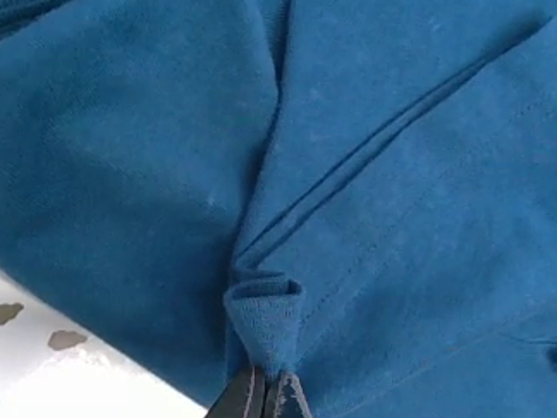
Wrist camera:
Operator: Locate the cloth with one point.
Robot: (263, 329)
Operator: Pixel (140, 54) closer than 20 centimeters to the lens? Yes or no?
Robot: yes
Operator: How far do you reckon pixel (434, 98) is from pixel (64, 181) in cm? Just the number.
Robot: 10.3
